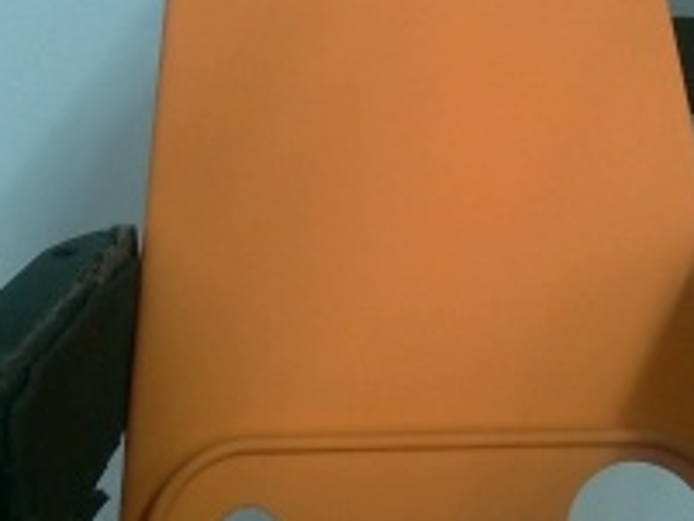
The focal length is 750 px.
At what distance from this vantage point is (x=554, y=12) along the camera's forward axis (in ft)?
0.313

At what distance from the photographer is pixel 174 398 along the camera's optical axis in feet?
0.262

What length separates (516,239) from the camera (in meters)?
0.085

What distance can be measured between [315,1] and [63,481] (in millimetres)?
64

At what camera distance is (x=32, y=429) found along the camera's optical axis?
0.063 metres

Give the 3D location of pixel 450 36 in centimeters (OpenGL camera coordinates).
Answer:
(1.3, 2.9, -9.4)

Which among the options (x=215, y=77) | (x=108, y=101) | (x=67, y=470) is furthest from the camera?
(x=108, y=101)

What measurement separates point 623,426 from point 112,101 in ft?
0.569

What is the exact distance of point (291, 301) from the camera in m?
0.083

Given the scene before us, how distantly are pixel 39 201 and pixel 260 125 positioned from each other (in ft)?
0.424

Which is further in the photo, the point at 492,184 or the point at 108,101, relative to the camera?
the point at 108,101

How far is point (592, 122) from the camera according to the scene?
0.295ft

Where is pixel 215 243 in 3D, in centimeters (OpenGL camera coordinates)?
(-1.5, 0.2, -8.6)

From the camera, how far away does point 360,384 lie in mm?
79

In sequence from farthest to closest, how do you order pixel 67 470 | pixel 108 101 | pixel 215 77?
pixel 108 101, pixel 215 77, pixel 67 470

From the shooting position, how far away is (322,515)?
0.247ft

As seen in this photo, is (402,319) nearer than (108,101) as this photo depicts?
Yes

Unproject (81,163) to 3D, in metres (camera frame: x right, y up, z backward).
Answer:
(-0.072, 0.026, -0.203)

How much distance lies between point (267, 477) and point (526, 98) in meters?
0.053

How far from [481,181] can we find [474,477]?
0.033m

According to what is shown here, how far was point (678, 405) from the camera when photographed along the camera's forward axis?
79mm
